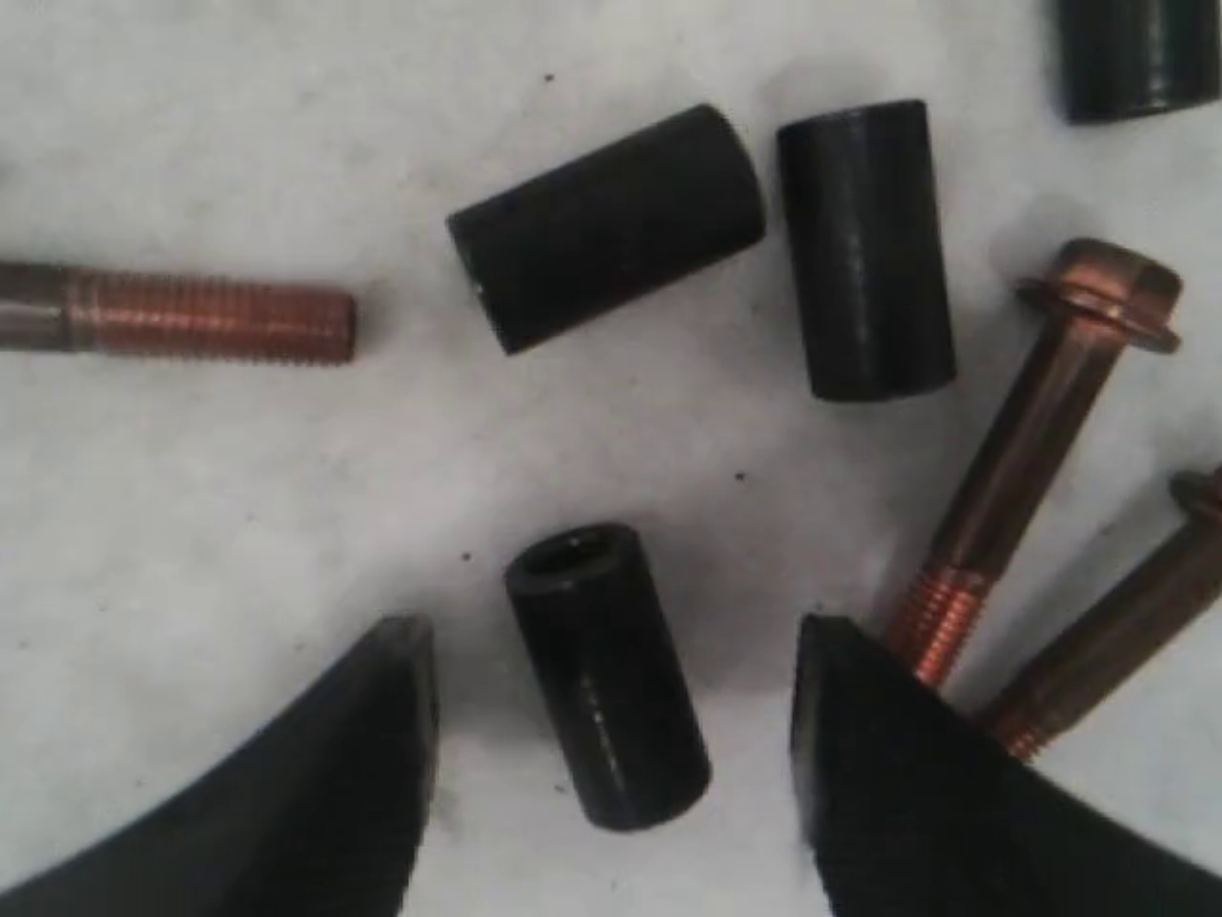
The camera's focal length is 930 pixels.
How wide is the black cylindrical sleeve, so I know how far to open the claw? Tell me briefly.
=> Close to 0.018 m.
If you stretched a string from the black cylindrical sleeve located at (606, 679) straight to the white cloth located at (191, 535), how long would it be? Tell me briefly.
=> About 0.055 m, straight-line.
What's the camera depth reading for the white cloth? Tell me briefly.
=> 0.118 m from the camera.
